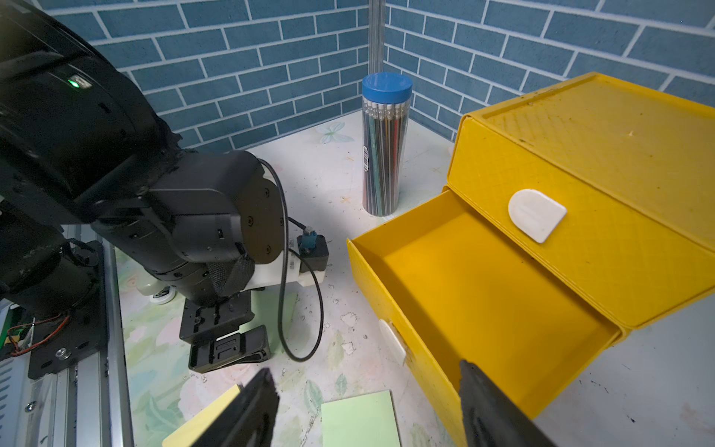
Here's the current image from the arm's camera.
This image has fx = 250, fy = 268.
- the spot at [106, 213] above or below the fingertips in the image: Above.
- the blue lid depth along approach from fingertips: 30 centimeters.
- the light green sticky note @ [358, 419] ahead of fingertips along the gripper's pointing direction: 9 centimeters.
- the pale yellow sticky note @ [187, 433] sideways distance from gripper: Left: 18 centimeters.
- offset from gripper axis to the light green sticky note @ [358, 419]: Left: 1 centimeter, down: 20 centimeters.
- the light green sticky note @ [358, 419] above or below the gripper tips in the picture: Below.
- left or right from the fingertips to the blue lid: Right.
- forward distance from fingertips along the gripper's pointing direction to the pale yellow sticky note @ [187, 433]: 8 centimeters.
